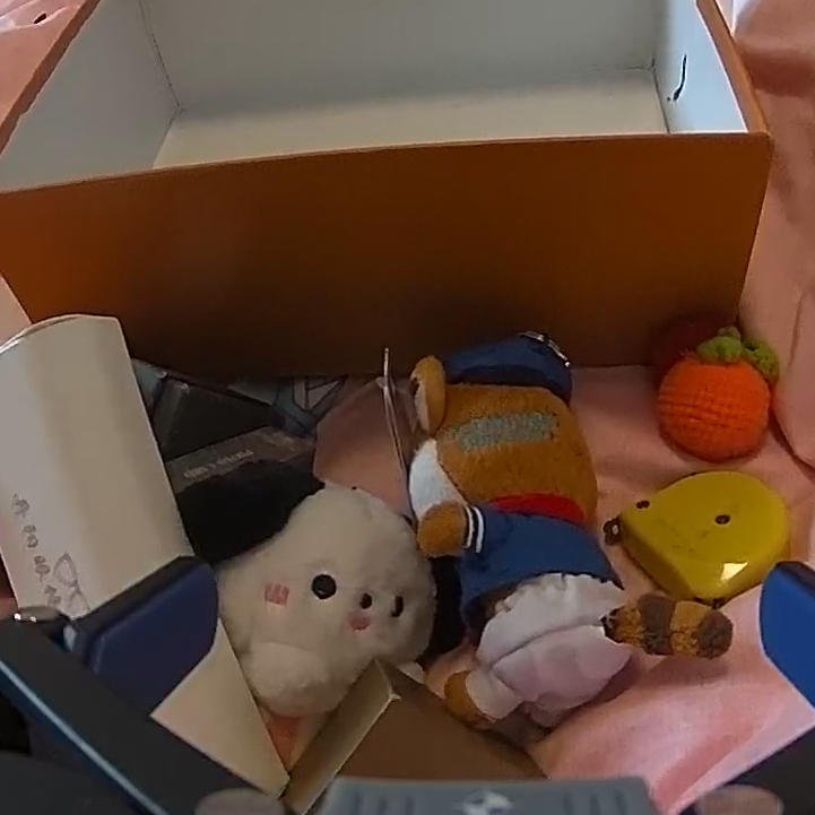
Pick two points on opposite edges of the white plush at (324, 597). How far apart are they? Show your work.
True size ≈ 4.9 cm
Edge pixels: (282, 529), (367, 666)
Apparent size = √((367 − 282)² + (666 − 529)²) = 161 px
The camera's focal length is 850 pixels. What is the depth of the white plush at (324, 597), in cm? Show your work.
Distance from the camera = focal length × true size / apparent size = 850 × 4.9 / 161 = 25.9 cm
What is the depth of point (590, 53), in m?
0.462
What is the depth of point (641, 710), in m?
0.226
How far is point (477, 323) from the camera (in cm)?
32.6
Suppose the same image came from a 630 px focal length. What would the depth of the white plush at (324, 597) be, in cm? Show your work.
Distance from the camera = focal length × true size / apparent size = 630 × 4.9 / 161 = 19.2 cm
